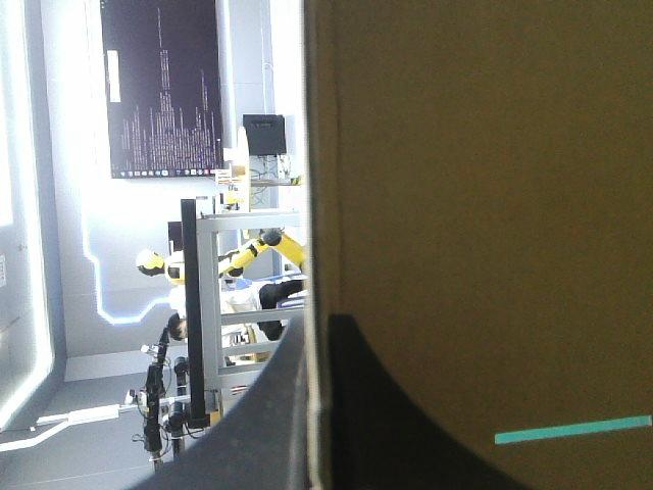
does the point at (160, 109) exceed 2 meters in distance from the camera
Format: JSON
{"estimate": true}
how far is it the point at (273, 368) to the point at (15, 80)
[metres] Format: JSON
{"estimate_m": 5.2}
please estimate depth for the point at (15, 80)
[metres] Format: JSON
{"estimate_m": 4.4}
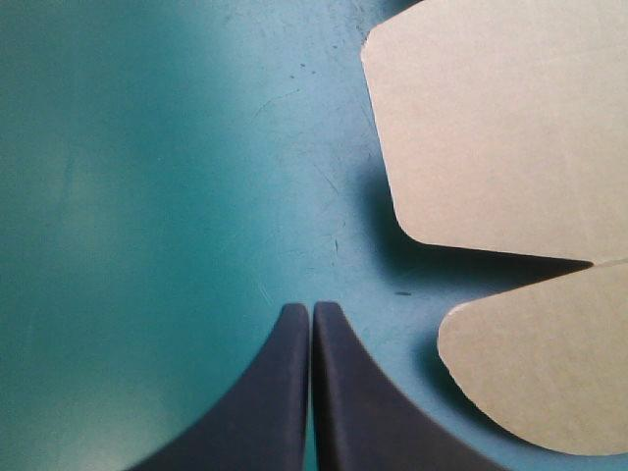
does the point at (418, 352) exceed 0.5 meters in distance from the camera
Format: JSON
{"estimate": false}
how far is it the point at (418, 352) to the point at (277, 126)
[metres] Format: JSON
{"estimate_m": 0.2}
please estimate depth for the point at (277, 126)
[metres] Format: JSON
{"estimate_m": 0.4}
